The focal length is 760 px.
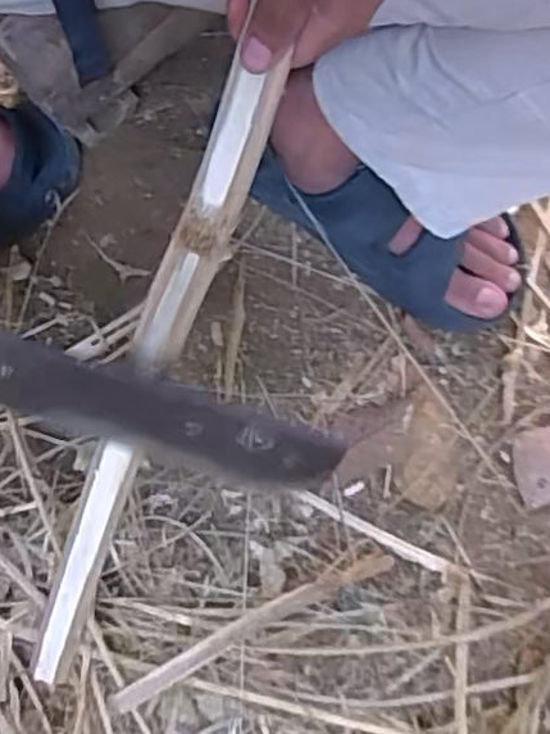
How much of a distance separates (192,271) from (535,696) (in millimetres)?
363

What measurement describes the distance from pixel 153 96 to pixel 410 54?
274 mm

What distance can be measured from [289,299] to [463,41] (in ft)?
0.845

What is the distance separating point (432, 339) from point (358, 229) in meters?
0.110

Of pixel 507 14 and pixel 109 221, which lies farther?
pixel 109 221

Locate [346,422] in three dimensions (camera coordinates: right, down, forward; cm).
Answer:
(4.9, 3.6, 57.0)

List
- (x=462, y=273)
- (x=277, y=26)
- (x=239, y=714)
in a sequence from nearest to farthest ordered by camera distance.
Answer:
(x=277, y=26)
(x=239, y=714)
(x=462, y=273)

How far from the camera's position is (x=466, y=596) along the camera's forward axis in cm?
56.3

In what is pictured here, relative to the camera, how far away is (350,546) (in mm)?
564

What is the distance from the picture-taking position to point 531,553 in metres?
0.573

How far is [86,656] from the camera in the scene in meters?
0.522

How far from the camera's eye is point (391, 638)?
556mm

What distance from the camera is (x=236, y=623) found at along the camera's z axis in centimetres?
52.1

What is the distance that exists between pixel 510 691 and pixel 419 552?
0.317 ft

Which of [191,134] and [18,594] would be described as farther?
[191,134]

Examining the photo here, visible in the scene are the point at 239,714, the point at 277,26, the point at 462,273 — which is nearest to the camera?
the point at 277,26

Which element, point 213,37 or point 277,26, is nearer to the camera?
point 277,26

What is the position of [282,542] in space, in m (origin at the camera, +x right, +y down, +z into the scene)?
(0.003, 0.117, 0.561)

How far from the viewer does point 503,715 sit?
542 millimetres

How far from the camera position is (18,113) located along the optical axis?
0.535 meters

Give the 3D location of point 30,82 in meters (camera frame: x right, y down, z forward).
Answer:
(-0.173, -0.200, 0.500)

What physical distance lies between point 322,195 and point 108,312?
0.618ft

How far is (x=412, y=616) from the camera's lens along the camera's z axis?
0.561 m
